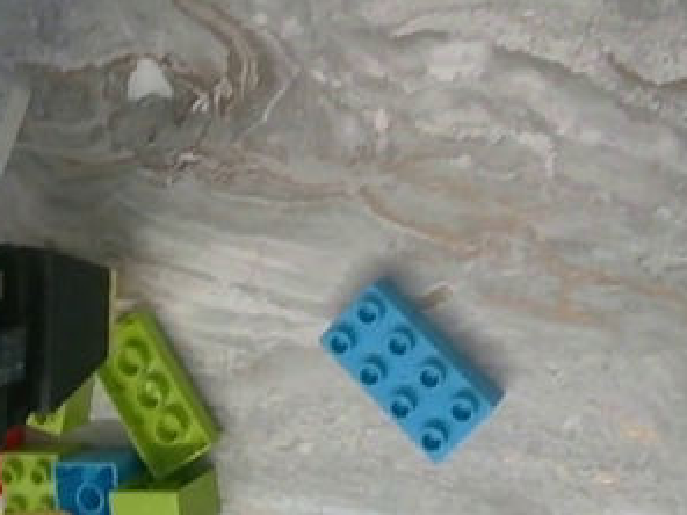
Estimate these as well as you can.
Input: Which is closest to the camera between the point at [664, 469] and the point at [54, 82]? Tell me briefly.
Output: The closer one is the point at [664, 469].
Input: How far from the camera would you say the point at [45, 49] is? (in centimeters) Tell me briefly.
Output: 40 cm or so.
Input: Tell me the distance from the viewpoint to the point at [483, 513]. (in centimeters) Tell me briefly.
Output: The depth is 35 cm.
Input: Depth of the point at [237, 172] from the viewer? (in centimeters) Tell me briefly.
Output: It's 37 cm away.
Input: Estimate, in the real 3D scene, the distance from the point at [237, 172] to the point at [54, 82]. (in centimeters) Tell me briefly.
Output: Around 10 cm.
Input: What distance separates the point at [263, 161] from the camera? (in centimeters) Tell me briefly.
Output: About 37 cm from the camera.
